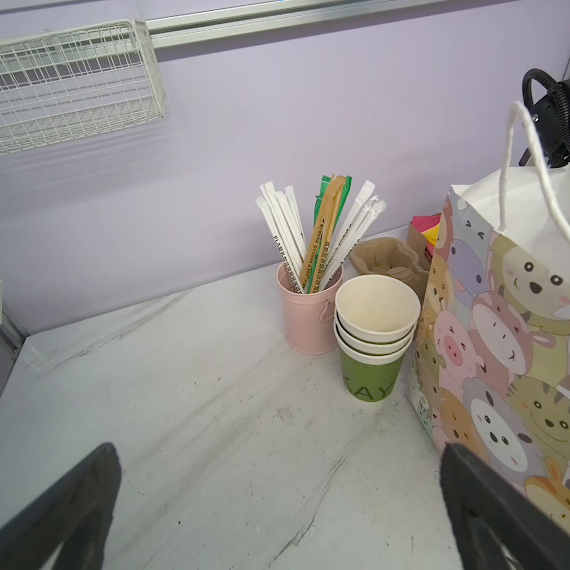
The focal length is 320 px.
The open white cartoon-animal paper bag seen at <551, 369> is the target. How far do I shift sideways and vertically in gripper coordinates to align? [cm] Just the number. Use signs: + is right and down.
[15.5, 3.7]

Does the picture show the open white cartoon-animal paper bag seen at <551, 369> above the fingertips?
yes

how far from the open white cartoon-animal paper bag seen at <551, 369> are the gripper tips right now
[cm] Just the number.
17.8

